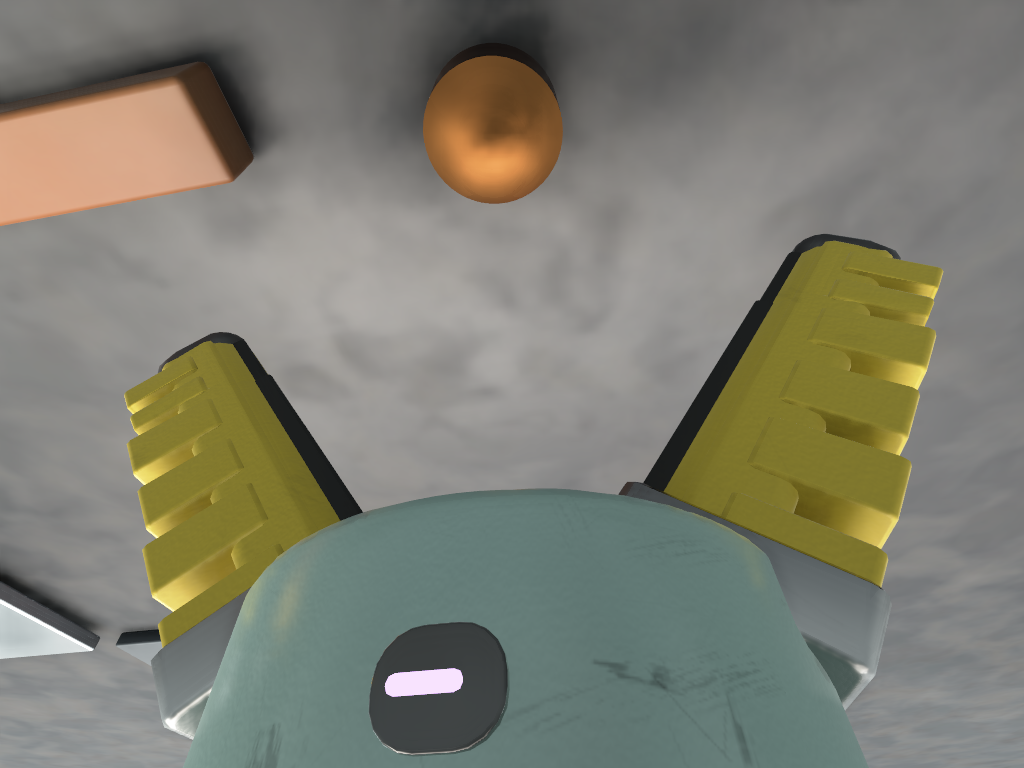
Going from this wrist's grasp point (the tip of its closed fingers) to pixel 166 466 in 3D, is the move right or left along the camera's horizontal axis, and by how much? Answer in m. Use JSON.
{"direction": "left", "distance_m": 0.057}

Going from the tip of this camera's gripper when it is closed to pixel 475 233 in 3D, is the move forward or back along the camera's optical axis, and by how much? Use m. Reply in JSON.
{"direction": "forward", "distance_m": 0.052}

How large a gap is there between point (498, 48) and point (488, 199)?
0.117 feet

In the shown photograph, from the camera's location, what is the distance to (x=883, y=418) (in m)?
0.065

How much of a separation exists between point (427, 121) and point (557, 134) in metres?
0.033

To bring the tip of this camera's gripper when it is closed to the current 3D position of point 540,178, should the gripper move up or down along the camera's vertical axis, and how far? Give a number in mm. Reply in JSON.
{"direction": "up", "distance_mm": 46}

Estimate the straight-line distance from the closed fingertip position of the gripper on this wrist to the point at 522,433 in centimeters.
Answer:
12.2

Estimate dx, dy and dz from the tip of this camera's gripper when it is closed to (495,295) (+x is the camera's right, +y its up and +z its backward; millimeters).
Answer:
(-6, 22, -68)

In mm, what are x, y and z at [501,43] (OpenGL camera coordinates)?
(-3, 87, -134)

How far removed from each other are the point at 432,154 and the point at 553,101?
0.110 feet

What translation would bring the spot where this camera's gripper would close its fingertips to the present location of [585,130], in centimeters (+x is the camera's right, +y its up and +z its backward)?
(2.1, 6.3, -3.0)

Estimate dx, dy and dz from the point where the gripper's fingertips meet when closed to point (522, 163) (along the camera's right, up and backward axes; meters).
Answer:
(0.003, 0.047, -0.015)

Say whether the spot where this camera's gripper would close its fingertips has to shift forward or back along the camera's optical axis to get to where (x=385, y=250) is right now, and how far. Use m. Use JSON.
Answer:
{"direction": "forward", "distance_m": 0.055}

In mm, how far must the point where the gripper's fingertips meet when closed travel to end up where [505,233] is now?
65

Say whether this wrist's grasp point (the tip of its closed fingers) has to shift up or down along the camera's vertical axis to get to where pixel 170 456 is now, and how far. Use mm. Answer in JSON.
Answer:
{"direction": "down", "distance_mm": 21}

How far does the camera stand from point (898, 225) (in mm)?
169

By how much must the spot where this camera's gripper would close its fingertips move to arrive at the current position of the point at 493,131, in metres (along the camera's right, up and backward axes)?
(-0.005, 0.053, -0.010)

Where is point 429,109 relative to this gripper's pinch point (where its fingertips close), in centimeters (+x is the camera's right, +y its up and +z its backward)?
(-2.1, 5.9, -1.2)

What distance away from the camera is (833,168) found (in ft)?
0.514

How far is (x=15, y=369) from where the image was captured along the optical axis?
20.7 centimetres
